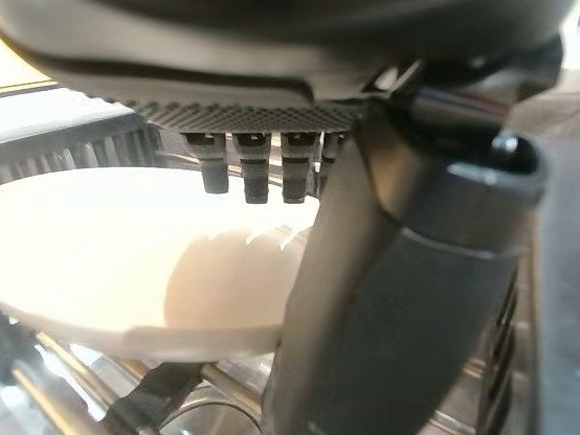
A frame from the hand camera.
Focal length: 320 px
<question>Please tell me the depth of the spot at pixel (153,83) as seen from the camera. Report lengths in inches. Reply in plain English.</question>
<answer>In this image, the depth of the spot at pixel (153,83) is roughly 2.2 in.</answer>
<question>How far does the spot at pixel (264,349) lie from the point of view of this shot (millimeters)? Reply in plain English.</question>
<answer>The estimated depth of the spot at pixel (264,349) from the camera is 95 mm.</answer>
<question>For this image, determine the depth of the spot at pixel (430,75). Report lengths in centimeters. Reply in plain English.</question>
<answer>Looking through the camera, the spot at pixel (430,75) is about 5.2 cm away.</answer>
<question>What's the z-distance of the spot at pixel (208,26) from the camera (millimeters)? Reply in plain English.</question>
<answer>The estimated depth of the spot at pixel (208,26) from the camera is 46 mm.</answer>
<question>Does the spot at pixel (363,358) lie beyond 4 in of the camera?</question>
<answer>no</answer>
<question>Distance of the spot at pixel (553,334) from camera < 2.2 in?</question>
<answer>no</answer>
